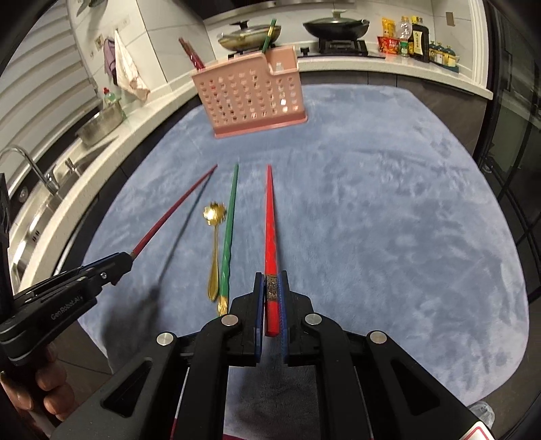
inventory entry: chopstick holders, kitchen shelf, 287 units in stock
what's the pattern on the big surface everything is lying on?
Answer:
it has a mottled, marble-like pattern.
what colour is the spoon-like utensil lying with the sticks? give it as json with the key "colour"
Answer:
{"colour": "gold"}
Pick the farther one: the blue mat at pixel [389, 210] or the spot at [146, 231].
Answer:
spot at [146, 231]
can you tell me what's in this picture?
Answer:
a black gripper reaches over a kitchen surface with thin sticks and a spoon-like utensil on it, with a holder, pans and bottles at the back and a sink on the left.
Please report the distance between the lens and the spot at [270, 333]. (in metres) No need to be exact. Digits only.
Answer:
0.11
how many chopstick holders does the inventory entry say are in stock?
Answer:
the entry says 287 units are in stock.
The pink holder at pixel [252, 98] or the green chopstick at pixel [228, 234], farther from camera?
Answer:
pink holder
Which one is more distant from the lens: the spot at [346, 312] or the spot at [226, 345]?
Answer:
spot at [346, 312]
